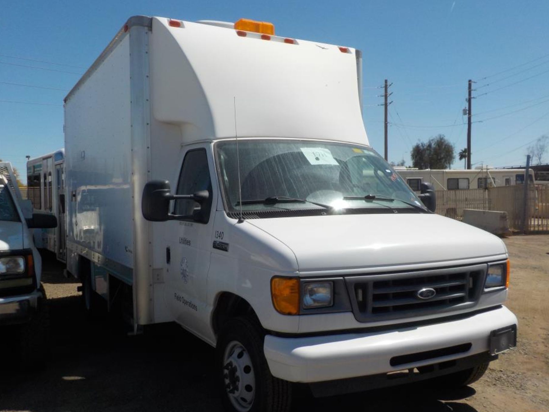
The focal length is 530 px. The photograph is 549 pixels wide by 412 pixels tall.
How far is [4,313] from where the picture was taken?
4577 mm

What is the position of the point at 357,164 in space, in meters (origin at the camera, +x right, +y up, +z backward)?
(0.76, 0.38, -4.84)

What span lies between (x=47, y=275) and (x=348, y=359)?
33.0 ft

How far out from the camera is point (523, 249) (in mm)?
13574

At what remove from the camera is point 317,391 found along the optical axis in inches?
127

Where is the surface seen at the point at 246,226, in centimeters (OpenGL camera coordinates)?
(-20, -15, -374)

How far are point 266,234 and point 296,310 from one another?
573 millimetres

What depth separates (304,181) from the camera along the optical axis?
4358 millimetres

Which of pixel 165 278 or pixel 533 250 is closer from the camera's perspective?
pixel 165 278

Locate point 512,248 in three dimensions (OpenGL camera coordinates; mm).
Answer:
(6147, -1110, -13639)

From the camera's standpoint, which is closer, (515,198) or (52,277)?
(52,277)

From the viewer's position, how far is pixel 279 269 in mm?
3290

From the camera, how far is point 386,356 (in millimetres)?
3236

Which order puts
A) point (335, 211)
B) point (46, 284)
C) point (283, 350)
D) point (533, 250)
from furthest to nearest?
point (533, 250) > point (46, 284) > point (335, 211) > point (283, 350)

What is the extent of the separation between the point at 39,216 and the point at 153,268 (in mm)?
1782

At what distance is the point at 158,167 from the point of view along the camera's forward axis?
4.97 metres

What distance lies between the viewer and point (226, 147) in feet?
14.6

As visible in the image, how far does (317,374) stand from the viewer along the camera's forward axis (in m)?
3.12

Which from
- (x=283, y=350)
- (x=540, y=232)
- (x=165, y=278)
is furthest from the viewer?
(x=540, y=232)

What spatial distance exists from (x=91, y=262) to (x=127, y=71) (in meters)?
2.99

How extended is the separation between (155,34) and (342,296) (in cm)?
307

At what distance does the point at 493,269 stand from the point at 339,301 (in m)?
1.36

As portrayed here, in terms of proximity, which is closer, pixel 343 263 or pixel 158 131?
pixel 343 263
